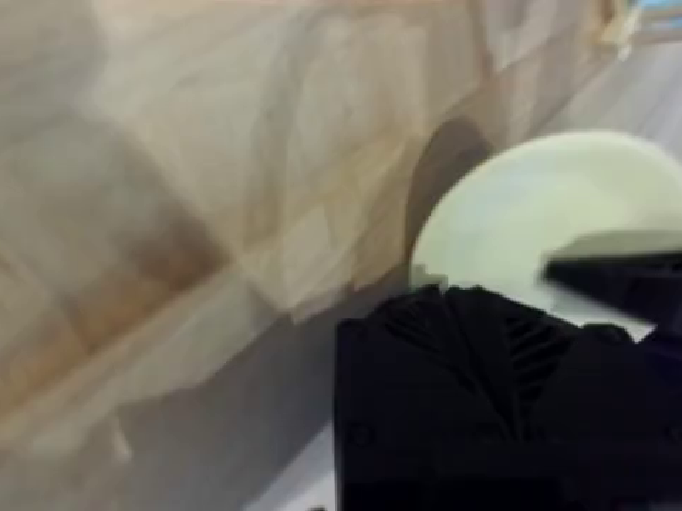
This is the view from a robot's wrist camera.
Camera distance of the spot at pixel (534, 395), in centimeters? 14.1 cm
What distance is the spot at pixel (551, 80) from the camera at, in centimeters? 28.9 cm
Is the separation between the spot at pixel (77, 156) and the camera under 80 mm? No
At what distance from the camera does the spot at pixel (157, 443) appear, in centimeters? 13.2 cm
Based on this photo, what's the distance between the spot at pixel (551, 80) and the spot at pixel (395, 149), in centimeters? 15.1 cm
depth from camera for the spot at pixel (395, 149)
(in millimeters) 187 mm
